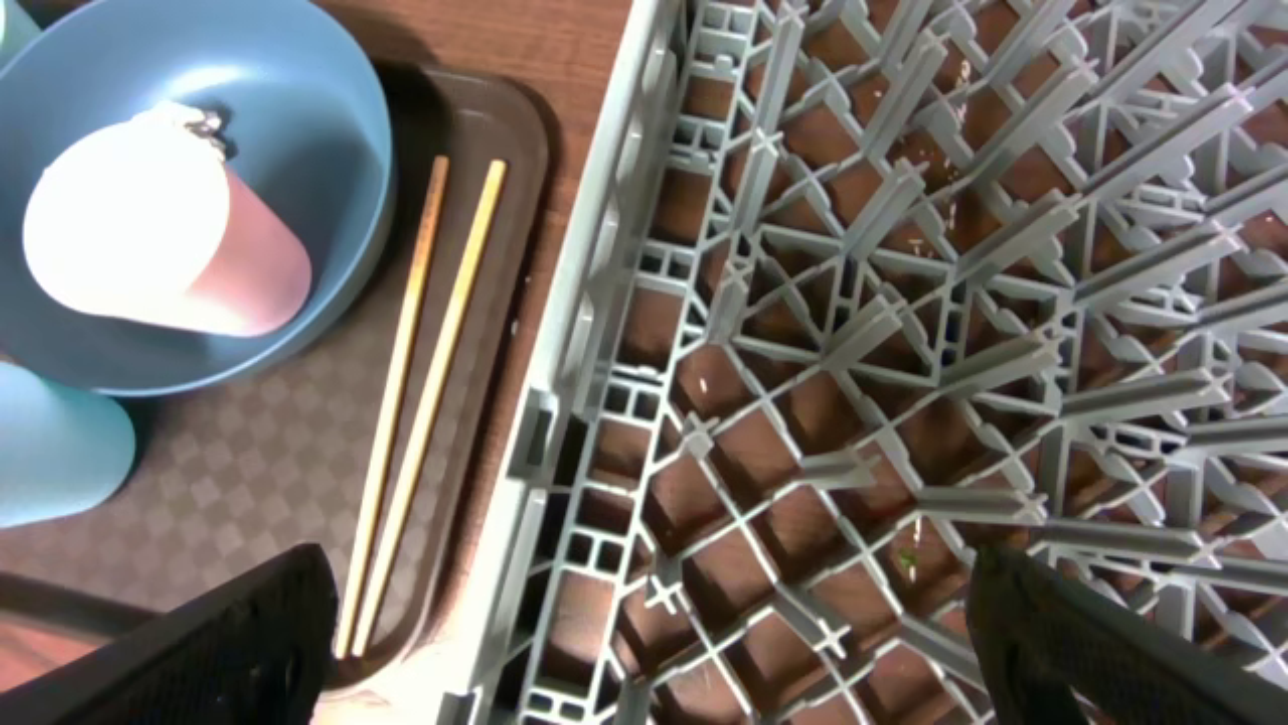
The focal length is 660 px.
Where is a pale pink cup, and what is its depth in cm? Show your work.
Position in the image: (157, 248)
Edge pixels: (156, 322), (187, 131)
Apparent span = √((187 - 156)² + (322 - 131)²) = 193 px
Real span ≈ 7.3 cm
Distance = focal length × real span / apparent span = 660 × 7.3 / 193 = 25.0 cm
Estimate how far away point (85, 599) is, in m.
0.300
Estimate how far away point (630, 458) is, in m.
0.298
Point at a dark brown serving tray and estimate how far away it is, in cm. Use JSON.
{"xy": [244, 486], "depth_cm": 30.6}
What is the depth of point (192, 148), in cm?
24.4
